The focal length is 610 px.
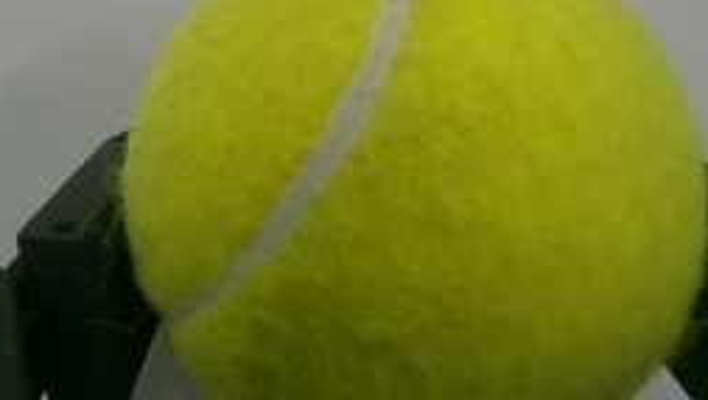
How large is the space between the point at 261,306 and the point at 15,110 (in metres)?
0.09

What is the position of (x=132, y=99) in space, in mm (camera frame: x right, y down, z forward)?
(-45, -20, 119)

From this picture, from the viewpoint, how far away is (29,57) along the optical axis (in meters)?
0.12

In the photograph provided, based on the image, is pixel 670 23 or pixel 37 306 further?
pixel 670 23

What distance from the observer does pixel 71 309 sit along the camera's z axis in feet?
0.23

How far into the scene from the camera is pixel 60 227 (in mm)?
71

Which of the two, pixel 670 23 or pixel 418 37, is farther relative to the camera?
pixel 670 23

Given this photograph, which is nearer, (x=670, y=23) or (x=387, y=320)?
(x=387, y=320)

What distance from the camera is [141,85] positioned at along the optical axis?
0.12 m

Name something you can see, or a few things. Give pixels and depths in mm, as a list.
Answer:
- tennis ball (418, 202): 40 mm

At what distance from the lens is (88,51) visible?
0.12 m

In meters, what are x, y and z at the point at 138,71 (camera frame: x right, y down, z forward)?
(-0.044, -0.027, 0.121)

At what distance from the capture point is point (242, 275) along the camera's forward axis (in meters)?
0.04

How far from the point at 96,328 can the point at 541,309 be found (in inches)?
2.06

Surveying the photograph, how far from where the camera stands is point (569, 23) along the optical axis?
45 millimetres

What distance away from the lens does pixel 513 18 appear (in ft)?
0.14

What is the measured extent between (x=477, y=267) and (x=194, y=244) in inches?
0.83
